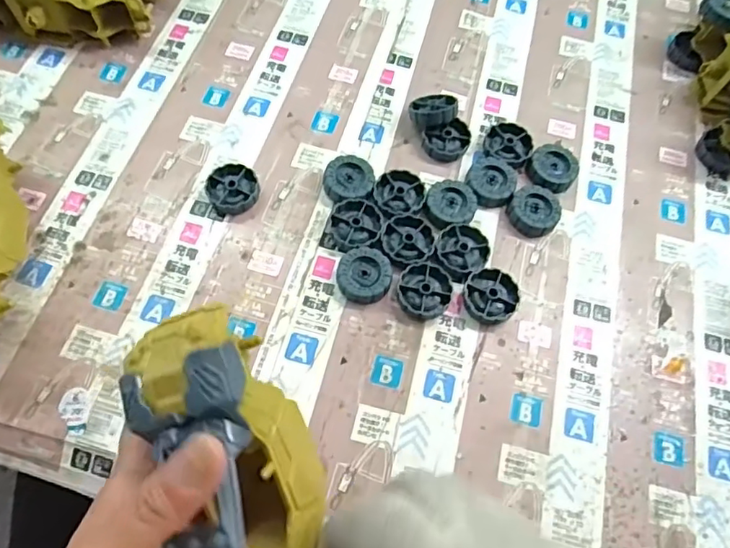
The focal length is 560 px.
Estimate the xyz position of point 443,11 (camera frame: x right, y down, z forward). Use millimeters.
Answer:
(73, -246, 526)

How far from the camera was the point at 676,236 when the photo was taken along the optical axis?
0.44m

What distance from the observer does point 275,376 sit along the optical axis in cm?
37.2

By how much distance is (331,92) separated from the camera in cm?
47.6

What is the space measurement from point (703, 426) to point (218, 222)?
368 millimetres

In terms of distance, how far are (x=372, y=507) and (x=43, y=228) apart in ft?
1.10

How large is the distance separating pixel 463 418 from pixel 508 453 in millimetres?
35

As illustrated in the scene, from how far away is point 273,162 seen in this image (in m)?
0.45

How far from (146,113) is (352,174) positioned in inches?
7.29

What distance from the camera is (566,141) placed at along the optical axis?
472 millimetres

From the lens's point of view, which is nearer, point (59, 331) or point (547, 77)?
point (59, 331)

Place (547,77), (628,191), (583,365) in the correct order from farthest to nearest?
(547,77)
(628,191)
(583,365)

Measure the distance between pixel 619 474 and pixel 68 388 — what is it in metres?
0.36

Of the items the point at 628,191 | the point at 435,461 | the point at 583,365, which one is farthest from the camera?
the point at 628,191

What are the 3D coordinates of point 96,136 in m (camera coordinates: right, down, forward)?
(-0.217, -0.111, 0.455)

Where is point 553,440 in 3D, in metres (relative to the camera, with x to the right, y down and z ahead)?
(0.123, 0.109, 0.368)

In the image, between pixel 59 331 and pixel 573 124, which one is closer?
pixel 59 331

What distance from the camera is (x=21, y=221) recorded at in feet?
1.28

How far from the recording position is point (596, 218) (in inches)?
17.48

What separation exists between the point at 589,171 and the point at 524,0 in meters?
0.20

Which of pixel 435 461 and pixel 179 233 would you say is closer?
pixel 435 461

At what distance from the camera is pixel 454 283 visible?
40.0cm

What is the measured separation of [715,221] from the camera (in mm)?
449
